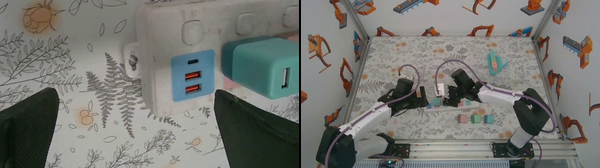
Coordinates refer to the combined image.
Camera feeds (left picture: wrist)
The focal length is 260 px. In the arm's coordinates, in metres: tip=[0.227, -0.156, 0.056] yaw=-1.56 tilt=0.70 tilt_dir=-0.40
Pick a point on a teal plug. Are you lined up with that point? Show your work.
Teal plug: at (272, 67)
Spot straight below the gripper: (115, 72)
Gap right in the image ≈ 0.073 m
Gap up in the image ≈ 0.016 m
Image right, in the arm's axes = (cos(yaw), sin(yaw)) = (cos(-1.56), sin(-1.56)) = (0.011, -1.000)
Image up, in the arm's axes = (-sin(yaw), cos(yaw)) = (1.000, 0.011)
Move = gap right * image right + gap up * image up = 0.073 * (0.011, -1.000) + 0.016 * (1.000, 0.011) = (0.017, -0.073) m
Goal = tip + move = (0.227, -0.156) + (0.017, -0.073) = (0.244, -0.229) m
Distance to move = sqrt(0.017^2 + (-0.073)^2) = 0.075 m
Lined up (within 0.02 m)? 0.075 >= 0.02, so no
